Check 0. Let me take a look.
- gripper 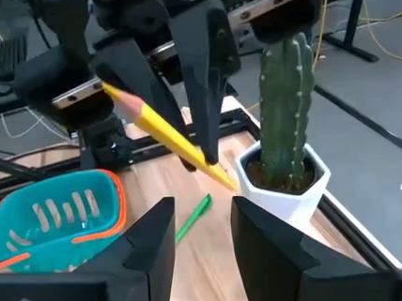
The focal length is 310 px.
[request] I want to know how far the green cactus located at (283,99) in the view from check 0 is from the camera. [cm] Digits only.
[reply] 38.6
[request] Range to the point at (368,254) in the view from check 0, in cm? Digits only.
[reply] 50.7
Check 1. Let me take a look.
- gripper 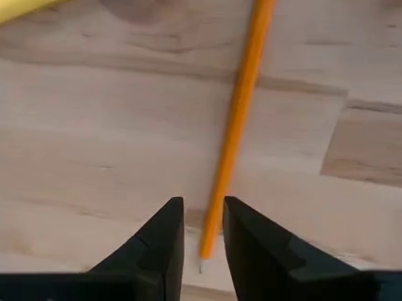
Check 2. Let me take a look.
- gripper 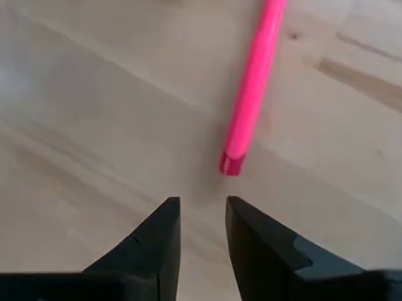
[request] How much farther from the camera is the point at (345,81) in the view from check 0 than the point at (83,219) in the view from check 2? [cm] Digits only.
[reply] 264.3
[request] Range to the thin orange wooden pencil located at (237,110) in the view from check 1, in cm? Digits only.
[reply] 14.4
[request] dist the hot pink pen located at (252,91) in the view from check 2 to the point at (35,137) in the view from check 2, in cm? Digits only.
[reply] 11.9
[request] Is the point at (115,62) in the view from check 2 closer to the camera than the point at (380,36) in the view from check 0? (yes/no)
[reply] Yes.
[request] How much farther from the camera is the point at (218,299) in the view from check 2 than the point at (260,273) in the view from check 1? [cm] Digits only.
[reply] 8.1
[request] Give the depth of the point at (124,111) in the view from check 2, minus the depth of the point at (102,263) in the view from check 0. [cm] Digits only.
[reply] 10.1
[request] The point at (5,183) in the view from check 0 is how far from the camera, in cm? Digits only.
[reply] 68.5
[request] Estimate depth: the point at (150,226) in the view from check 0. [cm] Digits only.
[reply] 7.8
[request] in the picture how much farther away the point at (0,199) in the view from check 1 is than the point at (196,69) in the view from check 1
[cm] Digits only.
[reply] 2.8
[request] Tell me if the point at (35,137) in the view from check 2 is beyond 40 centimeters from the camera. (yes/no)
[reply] No.
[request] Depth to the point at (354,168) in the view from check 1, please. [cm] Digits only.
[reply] 15.8
